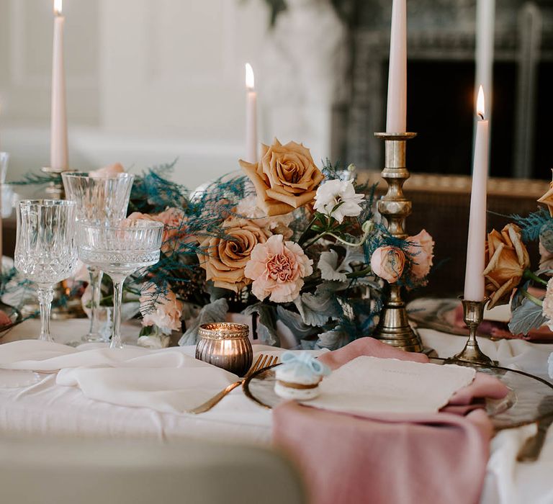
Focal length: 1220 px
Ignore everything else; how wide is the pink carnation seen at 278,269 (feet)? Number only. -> 0.2
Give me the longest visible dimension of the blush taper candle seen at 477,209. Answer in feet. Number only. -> 0.7
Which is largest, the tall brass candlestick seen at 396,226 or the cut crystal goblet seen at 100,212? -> tall brass candlestick
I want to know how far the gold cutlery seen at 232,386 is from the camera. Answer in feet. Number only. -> 3.7
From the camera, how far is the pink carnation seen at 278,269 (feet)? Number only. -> 4.1
